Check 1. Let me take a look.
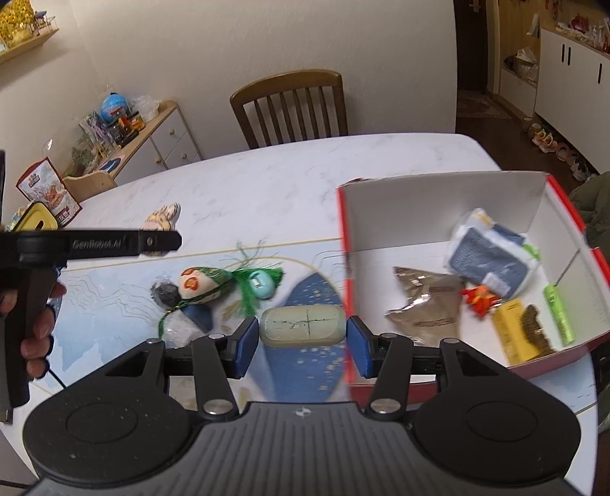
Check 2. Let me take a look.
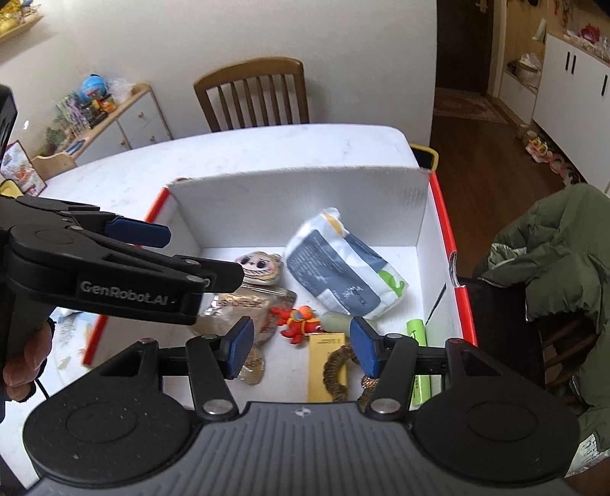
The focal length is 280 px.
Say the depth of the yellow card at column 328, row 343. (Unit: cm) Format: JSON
{"estimate_cm": 23.3}
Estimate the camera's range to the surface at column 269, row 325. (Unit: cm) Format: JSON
{"estimate_cm": 27.2}
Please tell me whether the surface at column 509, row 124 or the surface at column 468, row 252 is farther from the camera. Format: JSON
{"estimate": "surface at column 509, row 124"}
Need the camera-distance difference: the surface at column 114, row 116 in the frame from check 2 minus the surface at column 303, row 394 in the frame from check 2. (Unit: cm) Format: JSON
{"estimate_cm": 64.5}
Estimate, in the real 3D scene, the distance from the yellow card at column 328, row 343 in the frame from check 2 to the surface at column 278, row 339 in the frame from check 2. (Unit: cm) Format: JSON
{"estimate_cm": 6.3}
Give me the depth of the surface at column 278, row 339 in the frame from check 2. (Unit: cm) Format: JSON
{"estimate_cm": 27.5}
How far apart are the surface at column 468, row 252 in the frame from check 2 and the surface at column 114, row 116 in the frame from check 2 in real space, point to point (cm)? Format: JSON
{"estimate_cm": 166.9}
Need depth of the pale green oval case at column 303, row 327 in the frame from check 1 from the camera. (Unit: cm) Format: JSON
{"estimate_cm": 14.2}
